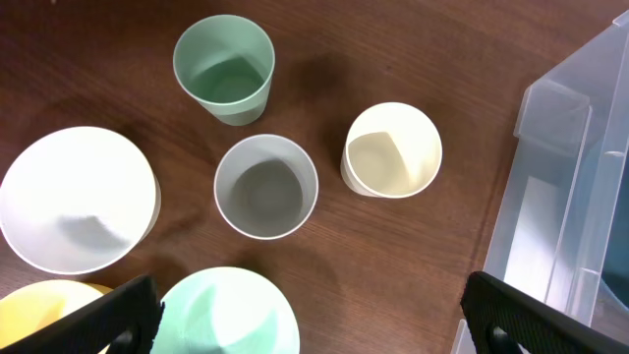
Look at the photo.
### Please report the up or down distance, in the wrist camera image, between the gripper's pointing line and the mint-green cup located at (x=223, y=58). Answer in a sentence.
It's 4.1 cm up.

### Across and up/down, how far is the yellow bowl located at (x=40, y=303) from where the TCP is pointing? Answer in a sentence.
Shift 22.8 cm to the left and 13.7 cm down.

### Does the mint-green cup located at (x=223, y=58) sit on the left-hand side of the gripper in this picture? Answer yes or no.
yes

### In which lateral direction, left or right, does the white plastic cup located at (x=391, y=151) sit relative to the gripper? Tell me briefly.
My answer: right.

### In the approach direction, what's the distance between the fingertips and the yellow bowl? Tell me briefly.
Estimated 11.9 cm.

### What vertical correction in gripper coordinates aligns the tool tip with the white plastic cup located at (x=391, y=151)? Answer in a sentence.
The up/down offset of the white plastic cup located at (x=391, y=151) from the tool axis, in the gripper's frame, is 4.6 cm down.

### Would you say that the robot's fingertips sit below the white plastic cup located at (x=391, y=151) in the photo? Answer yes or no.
Yes.

